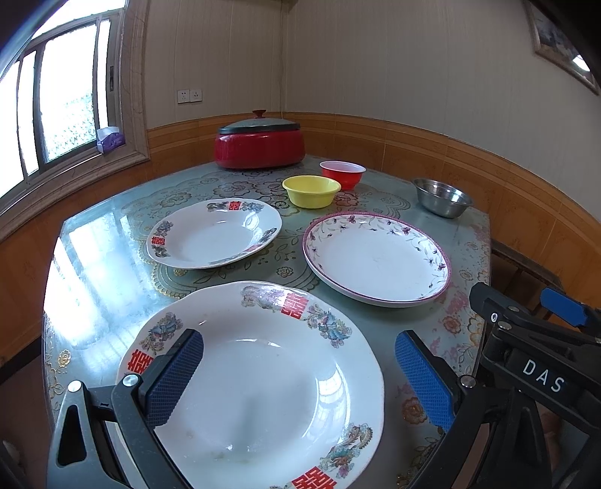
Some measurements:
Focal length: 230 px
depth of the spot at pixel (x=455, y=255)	36 cm
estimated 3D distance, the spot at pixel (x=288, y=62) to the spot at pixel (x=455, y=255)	197 cm
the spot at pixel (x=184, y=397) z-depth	15 cm
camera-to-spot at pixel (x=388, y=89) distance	108 cm
